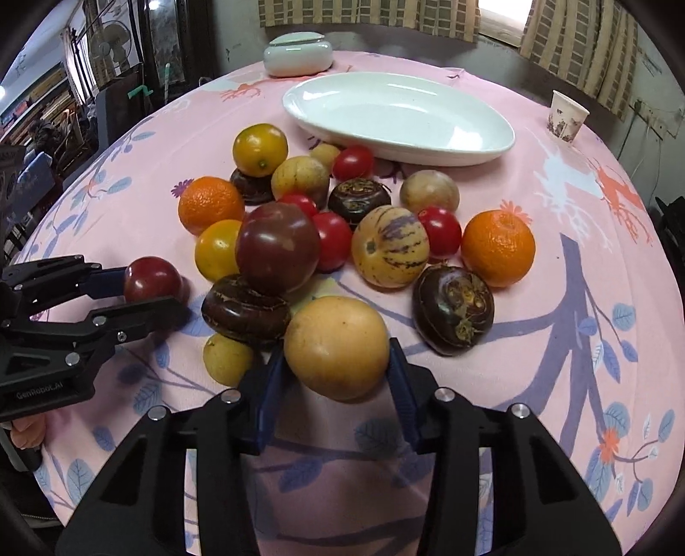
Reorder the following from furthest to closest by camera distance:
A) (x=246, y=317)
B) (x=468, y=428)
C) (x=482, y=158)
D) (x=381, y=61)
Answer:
(x=381, y=61) → (x=482, y=158) → (x=246, y=317) → (x=468, y=428)

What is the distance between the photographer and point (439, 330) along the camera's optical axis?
4.36 inches

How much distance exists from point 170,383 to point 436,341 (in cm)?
13.7

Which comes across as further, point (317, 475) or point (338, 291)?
point (338, 291)

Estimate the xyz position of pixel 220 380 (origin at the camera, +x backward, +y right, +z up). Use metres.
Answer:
(-0.104, -0.053, -0.045)

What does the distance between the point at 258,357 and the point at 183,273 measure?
0.277ft

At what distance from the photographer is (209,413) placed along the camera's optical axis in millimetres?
66

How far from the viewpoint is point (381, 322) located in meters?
0.11

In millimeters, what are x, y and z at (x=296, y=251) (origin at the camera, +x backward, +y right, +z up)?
(-104, -17, 11)

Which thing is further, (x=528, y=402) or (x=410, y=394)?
(x=528, y=402)

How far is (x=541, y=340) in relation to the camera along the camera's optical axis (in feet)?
0.40

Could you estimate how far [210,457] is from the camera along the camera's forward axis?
0.05 m

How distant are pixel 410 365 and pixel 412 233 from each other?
59 mm

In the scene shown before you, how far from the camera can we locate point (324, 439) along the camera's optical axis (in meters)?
0.10

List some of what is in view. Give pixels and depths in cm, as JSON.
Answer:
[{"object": "smooth tan-yellow round fruit", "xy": [336, 347], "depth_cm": 9.6}]

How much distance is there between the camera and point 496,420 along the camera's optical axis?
2.58 inches

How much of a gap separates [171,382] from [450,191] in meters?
0.20

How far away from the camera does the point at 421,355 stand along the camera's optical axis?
123 mm
